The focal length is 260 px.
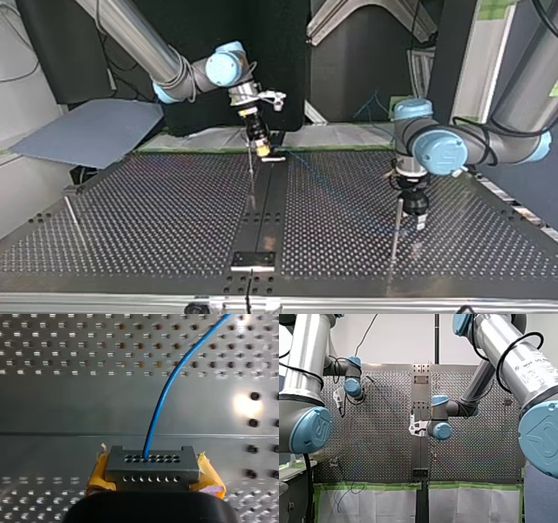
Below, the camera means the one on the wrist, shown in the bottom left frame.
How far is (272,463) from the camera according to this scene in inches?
11.83

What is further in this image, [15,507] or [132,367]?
[15,507]

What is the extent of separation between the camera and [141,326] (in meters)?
0.29

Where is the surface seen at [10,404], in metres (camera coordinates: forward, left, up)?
(0.301, 0.145, 0.016)

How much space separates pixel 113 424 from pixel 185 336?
0.413 ft

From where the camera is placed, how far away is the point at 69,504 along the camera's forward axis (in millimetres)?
313

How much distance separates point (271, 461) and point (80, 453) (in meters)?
0.22

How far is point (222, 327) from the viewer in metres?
0.28

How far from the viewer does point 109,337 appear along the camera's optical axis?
28.9 cm

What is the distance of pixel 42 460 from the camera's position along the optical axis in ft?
1.01

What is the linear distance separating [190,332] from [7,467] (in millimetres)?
258

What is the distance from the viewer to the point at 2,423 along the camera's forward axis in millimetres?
303

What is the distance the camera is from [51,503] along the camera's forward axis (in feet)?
1.03

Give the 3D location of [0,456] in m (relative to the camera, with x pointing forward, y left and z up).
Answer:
(0.308, 0.160, -0.044)

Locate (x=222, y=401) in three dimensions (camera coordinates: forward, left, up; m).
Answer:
(0.294, -0.094, 0.019)

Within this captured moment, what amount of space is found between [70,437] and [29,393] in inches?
2.58

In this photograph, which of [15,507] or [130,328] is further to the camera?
[15,507]

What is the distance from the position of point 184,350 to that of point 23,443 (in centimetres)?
21.0

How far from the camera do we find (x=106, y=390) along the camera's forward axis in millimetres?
296

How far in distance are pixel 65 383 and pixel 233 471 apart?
0.22 meters
